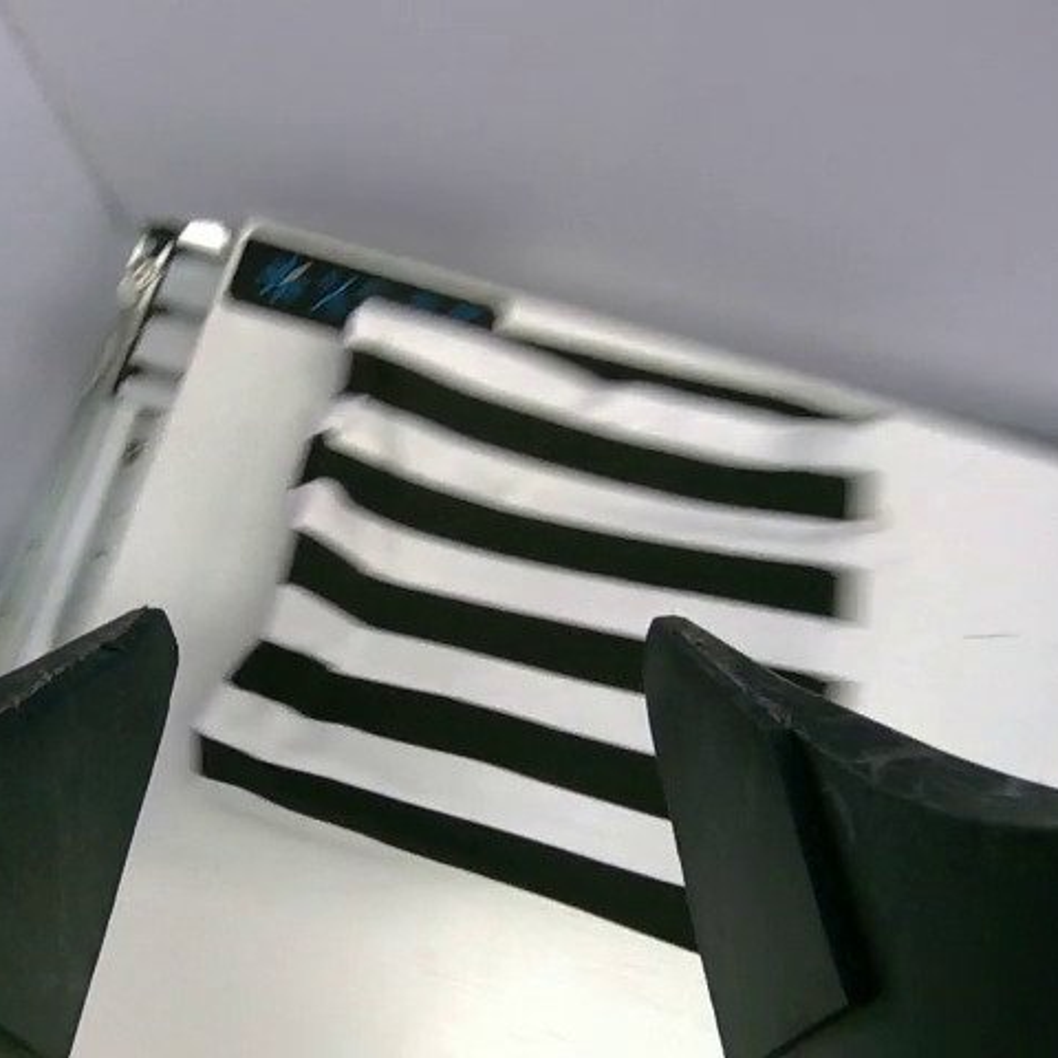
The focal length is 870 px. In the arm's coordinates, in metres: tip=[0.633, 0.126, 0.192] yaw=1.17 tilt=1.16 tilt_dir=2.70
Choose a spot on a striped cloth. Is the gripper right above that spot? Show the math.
Striped cloth: pixel (508, 505)
Spot straight below the gripper: (390, 705)
Offset right in the picture ≈ 0.040 m
Offset up in the picture ≈ 0.071 m
Picture right, in the arm's axes = (cos(yaw), sin(yaw)) = (cos(1.17), sin(1.17)) = (0.390, 0.921)
Picture up, in the arm's axes = (-sin(yaw), cos(yaw)) = (-0.921, 0.390)
Move = offset right × picture right + offset up × picture up = 0.040 × (0.390, 0.921) + 0.071 × (-0.921, 0.390) = (-0.050, 0.065) m
New position = tip + move = (0.633, 0.126) + (-0.050, 0.065) = (0.583, 0.191) m
Distance to move = √((-0.050)² + 0.065²) = 0.082 m
Lined up (within 0.02 m)? 0.082 ≥ 0.02, so no
